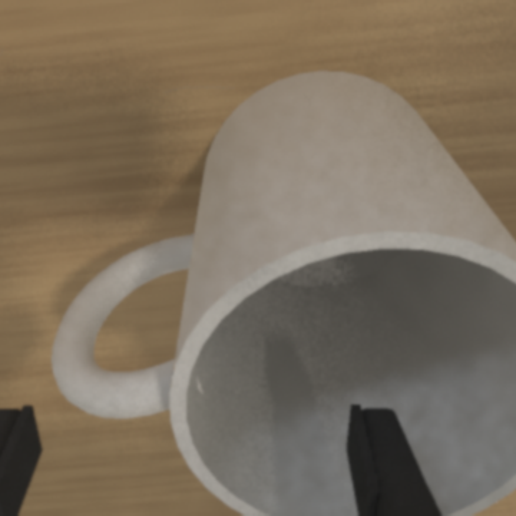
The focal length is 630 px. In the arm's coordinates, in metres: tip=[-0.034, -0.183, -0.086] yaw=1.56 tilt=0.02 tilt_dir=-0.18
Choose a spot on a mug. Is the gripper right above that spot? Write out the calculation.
Mug: at (340, 313)
Spot straight below the gripper: (198, 383)
Error right in the picture ~ 0.041 m
Error up in the picture ~ -0.028 m, ignoring height (the point only appears above the landing spot because of the viewpoint)
Picture right, in the arm's axes = (cos(yaw), sin(yaw)) = (cos(1.56), sin(1.56)) = (0.011, 1.000)
Picture up, in the arm's axes = (-sin(yaw), cos(yaw)) = (-1.000, 0.011)
Move = error right * picture right + error up * picture up = 0.041 * (0.011, 1.000) + (-0.028) * (-1.000, 0.011) = (0.028, 0.041) m
Target = tip + move = (-0.034, -0.183) + (0.028, 0.041) = (-0.006, -0.142) m
Distance to move = sqrt(0.028**2 + 0.041**2) = 0.050 m
Lined up (within 0.02 m)? 0.050 >= 0.02, so no
